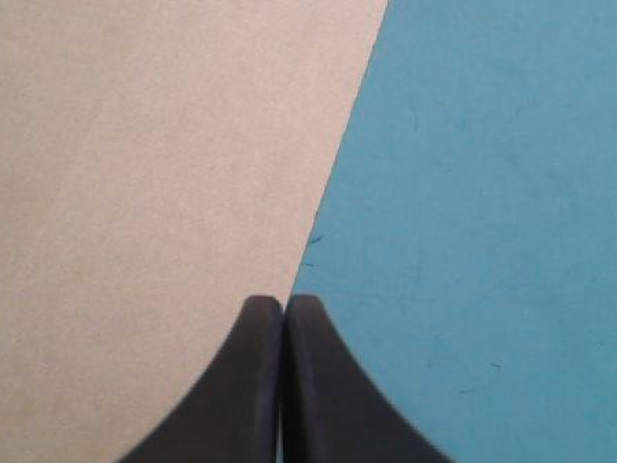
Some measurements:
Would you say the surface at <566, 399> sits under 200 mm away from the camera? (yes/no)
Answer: no
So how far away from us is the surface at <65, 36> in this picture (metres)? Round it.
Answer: The surface at <65, 36> sits about 0.27 m away.
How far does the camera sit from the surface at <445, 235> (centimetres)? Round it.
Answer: The surface at <445, 235> sits about 29 cm away.
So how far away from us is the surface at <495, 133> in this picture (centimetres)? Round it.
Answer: About 31 cm.
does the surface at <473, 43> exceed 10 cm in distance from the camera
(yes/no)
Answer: yes
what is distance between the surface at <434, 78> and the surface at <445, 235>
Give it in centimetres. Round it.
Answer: Straight line: 7 cm.
